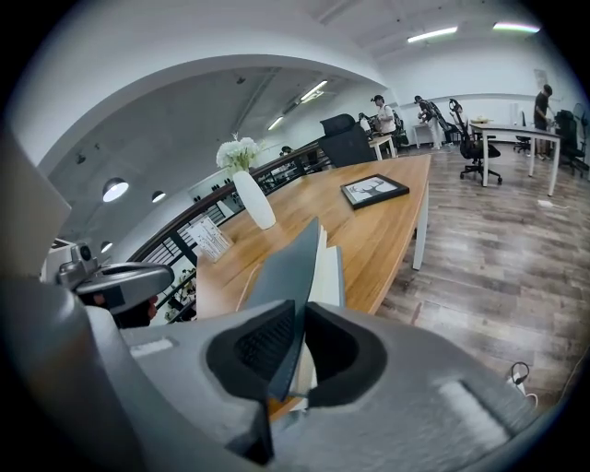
Say the depth of the spot at (329, 268). Give it in cm.
20.8 centimeters
Estimate the distance between the camera and the point at (229, 255). Give it in cm.
42.1 centimeters
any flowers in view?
Yes, white ones
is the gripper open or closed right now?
It's closed on a book or folder held between the black pads.
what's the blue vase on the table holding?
The vase is white, not blue; it holds flowers
The point at (254, 232) is how far from the camera in cm?
49.3 centimeters
